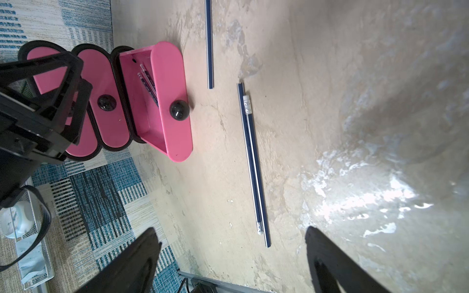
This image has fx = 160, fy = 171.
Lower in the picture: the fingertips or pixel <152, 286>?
pixel <152, 286>

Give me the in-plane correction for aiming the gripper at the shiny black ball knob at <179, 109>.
0.082 meters to the left, 0.021 meters up

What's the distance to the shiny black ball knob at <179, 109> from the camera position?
0.254 meters

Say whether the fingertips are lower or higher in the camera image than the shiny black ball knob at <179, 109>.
lower

